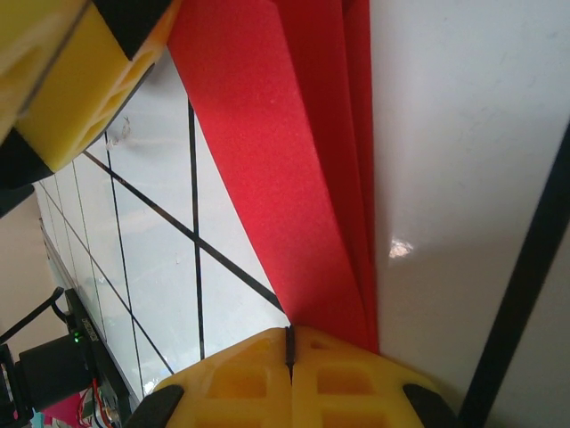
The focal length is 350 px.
To line the hand up with the paper at (285, 160), how far left or right, and how far up or down?
A: left: 0 centimeters and up: 5 centimeters
B: left: 0 centimeters and down: 5 centimeters
Answer:
A
How far from the camera would you say the paper at (285, 160) is?
A: 7 centimeters
B: 4 centimeters
Answer:
A
